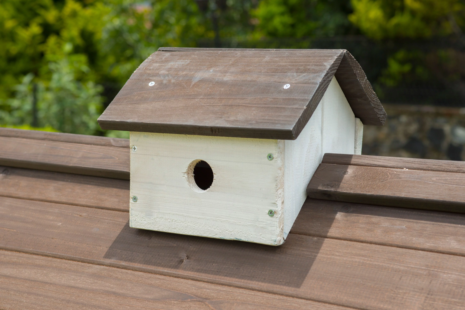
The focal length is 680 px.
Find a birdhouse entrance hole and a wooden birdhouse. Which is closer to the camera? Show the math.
Birdhouse entrance hole: at (200, 175), depth ≈ 73.9 cm
Wooden birdhouse: at (236, 135), depth ≈ 59.2 cm
Comparison: 59.2 < 73.9
Closer: wooden birdhouse
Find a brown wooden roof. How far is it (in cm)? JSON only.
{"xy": [238, 91], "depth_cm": 61.3}
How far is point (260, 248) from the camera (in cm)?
62.0
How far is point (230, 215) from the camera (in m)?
0.617
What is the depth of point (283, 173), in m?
0.599
